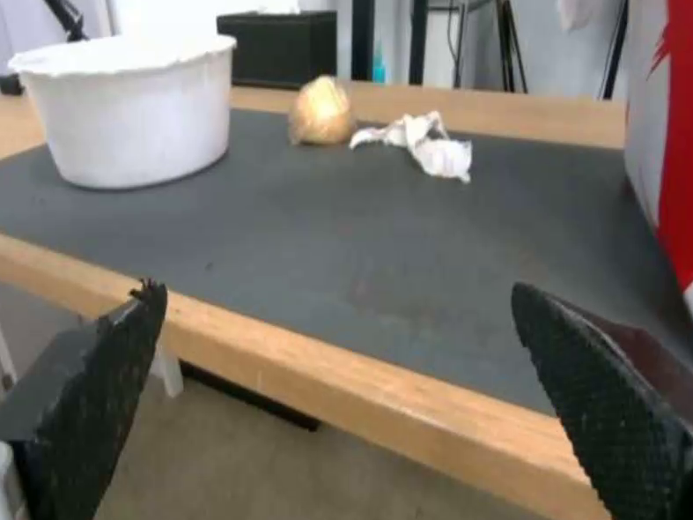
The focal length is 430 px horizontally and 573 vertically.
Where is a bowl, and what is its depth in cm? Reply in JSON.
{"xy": [130, 105], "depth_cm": 39.0}
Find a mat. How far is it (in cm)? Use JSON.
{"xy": [346, 244], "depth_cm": 33.9}
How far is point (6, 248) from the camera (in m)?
0.37
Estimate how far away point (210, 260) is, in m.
0.33
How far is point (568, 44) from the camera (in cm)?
239.3
